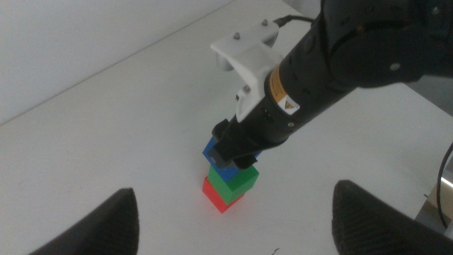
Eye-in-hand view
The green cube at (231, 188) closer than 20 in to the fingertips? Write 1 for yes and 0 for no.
1
